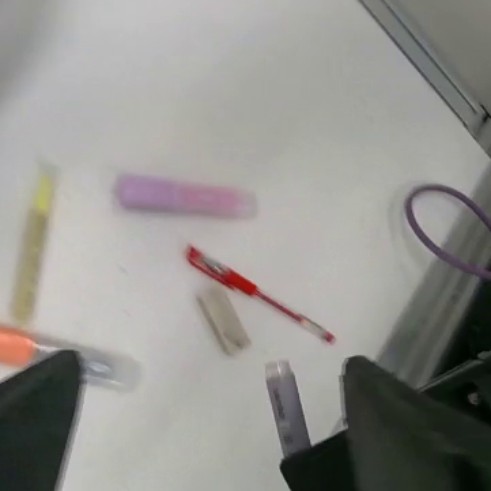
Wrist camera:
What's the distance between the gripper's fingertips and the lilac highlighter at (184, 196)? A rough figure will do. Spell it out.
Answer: twenty-eight centimetres
